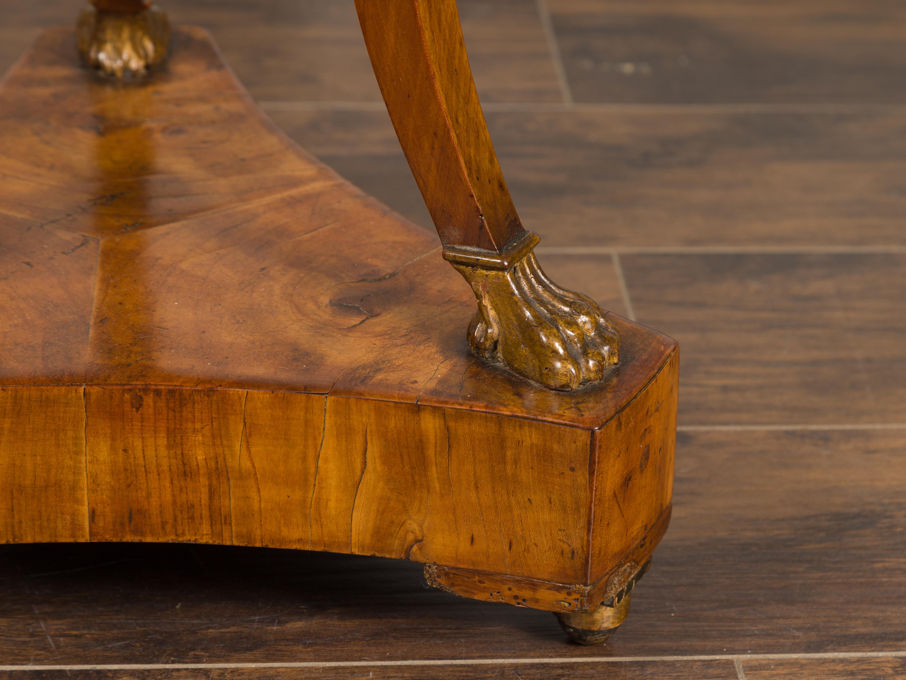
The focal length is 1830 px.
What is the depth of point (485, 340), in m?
0.656
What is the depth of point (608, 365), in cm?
65.1
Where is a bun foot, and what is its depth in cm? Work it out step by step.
Position in the image: (594, 623)
Opposite edges: (564, 631), (628, 613)
Size in pixels = sqrt((628 - 564)**2 + (631 - 613)**2) = 66 px
True size ~ 2.5 cm
Depth = focal length * true size / size in pixels = 1830 * 2.5 / 66 = 69.3 cm
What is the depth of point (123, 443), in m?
0.658
